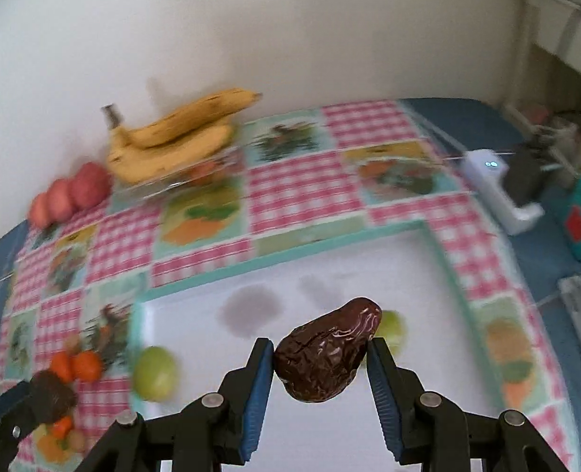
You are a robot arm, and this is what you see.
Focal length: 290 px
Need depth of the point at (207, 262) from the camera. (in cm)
About 29.5 centimeters.

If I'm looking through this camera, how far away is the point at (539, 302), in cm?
Maybe 20.5 centimeters.

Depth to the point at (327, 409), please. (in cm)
The depth is 19.4 centimeters.

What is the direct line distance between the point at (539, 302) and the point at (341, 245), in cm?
About 21.5 centimeters.

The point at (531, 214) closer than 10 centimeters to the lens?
no

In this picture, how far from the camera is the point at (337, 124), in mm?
I'd estimate 413 millimeters.

